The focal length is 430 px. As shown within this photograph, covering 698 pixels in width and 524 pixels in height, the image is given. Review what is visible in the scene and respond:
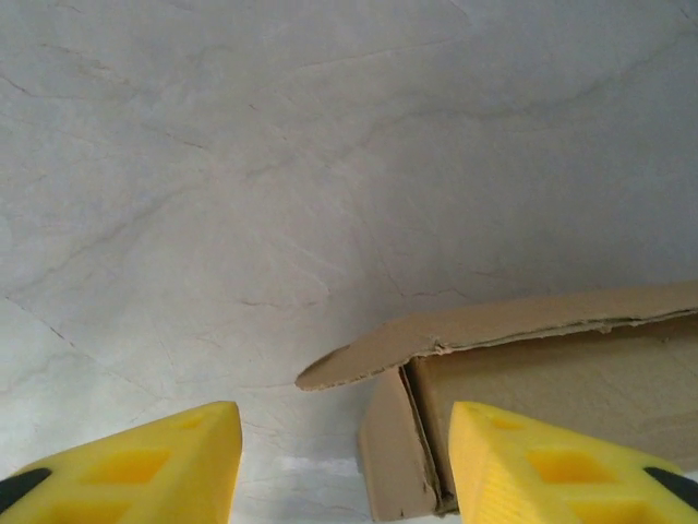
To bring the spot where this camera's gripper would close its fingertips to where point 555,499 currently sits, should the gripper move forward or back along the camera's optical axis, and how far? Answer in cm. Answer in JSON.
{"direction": "back", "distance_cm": 3.7}

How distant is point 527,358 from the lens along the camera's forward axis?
14.2 centimetres

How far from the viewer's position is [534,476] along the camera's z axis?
62mm

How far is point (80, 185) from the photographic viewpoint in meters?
0.26

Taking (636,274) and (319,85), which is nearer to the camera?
(319,85)

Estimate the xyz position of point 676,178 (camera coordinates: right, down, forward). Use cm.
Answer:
(23.8, -6.1, 30.3)

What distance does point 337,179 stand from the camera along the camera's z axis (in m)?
0.28

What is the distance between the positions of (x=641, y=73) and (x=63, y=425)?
44.8 cm

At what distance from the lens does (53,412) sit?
25.8 cm

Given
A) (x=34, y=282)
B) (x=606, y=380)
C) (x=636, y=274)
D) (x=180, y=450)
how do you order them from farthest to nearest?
1. (x=636, y=274)
2. (x=34, y=282)
3. (x=606, y=380)
4. (x=180, y=450)

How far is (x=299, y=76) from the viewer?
27.2 cm

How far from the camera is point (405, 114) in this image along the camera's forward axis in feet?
0.92

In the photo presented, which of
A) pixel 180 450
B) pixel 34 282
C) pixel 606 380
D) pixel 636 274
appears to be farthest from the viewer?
pixel 636 274

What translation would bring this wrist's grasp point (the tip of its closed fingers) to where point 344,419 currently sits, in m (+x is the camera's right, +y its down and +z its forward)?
(0.000, 0.066, 0.186)

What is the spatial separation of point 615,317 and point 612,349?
3.6 centimetres

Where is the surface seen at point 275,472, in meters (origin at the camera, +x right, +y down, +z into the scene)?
(-0.043, 0.134, 0.274)

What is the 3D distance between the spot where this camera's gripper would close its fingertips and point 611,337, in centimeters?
10.9

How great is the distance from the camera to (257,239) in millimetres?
270

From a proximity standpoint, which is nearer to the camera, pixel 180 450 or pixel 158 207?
pixel 180 450

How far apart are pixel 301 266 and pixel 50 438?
18.5cm

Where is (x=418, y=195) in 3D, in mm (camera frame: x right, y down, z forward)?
(50, -44, 282)

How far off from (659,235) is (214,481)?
34.1 cm

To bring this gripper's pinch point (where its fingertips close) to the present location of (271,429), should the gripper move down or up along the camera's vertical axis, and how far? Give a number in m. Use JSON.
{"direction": "down", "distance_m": 0.071}

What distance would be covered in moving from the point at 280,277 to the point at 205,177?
0.08 metres

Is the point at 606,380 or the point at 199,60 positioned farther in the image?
the point at 199,60

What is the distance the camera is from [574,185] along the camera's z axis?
0.964 feet

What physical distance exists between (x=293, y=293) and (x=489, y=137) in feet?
0.55
